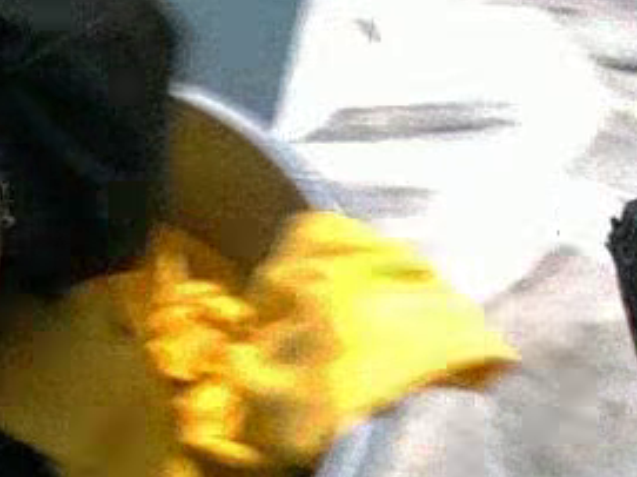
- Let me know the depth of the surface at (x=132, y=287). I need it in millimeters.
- 414 mm or so.
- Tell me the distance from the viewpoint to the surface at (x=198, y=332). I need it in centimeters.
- It's about 43.3 cm away.
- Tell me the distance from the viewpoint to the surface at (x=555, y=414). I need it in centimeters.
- It's about 108.0 cm away.
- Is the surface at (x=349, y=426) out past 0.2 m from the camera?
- Yes
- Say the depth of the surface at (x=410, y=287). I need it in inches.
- Looks like 14.6 in.
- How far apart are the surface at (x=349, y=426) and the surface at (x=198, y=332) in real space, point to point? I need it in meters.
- Roughly 0.120 m.
